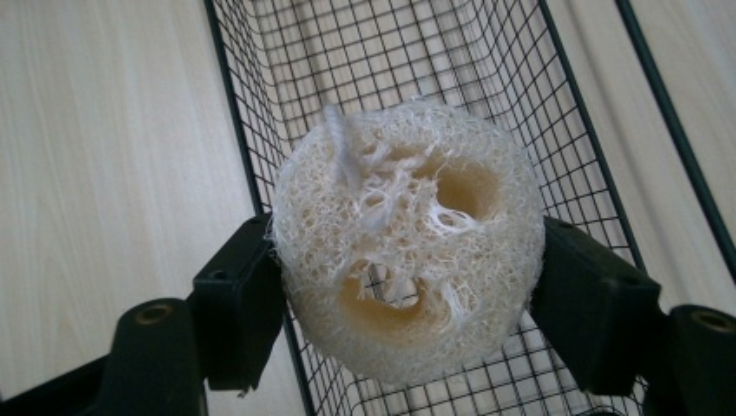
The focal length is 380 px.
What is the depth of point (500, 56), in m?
0.243
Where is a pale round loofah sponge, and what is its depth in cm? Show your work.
Location: (410, 226)
Endpoints: (398, 106), (420, 382)
Span in the image = √((420 - 398)² + (382 - 106)²) = 277 px
Actual span ≈ 5.8 cm
Depth = focal length × actual span / span in the image = 380 × 5.8 / 277 = 8.0 cm
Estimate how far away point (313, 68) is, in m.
0.252
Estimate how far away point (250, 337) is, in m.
0.071
